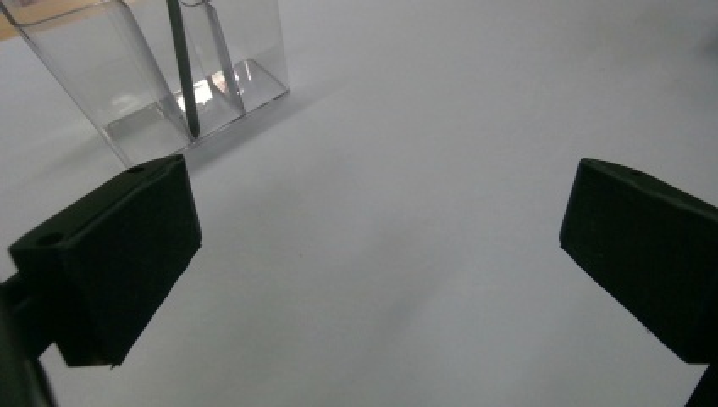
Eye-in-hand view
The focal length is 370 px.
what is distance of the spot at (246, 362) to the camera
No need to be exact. 18 centimetres
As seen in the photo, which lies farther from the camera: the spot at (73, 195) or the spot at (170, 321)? the spot at (73, 195)
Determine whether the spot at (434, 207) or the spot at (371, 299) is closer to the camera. the spot at (371, 299)
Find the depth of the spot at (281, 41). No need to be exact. 25 centimetres
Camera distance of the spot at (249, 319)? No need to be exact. 19 centimetres
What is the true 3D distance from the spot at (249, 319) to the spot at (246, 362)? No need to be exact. 2 centimetres
